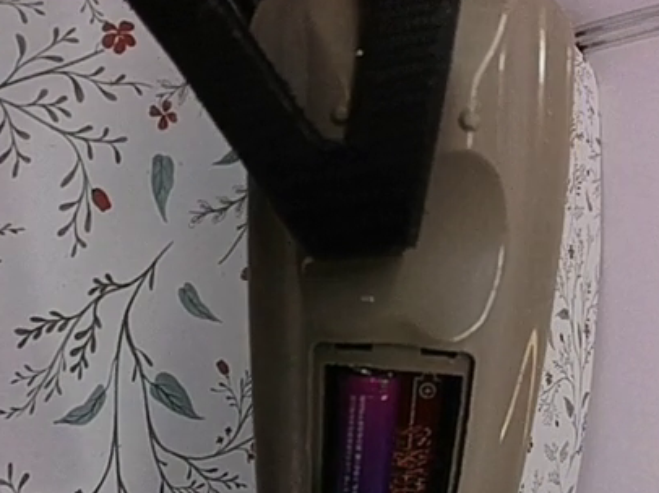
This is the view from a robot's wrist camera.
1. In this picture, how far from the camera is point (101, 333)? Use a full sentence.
Looking through the camera, point (101, 333) is about 8.9 inches away.
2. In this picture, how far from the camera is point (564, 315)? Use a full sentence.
Looking through the camera, point (564, 315) is about 20.8 inches away.
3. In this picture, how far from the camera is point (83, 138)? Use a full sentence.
Looking through the camera, point (83, 138) is about 9.0 inches away.
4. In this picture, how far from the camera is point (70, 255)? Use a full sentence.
Looking through the camera, point (70, 255) is about 8.7 inches away.
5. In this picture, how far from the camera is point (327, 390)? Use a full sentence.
Looking through the camera, point (327, 390) is about 3.3 inches away.
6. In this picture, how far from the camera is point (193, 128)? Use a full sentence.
Looking through the camera, point (193, 128) is about 10.6 inches away.
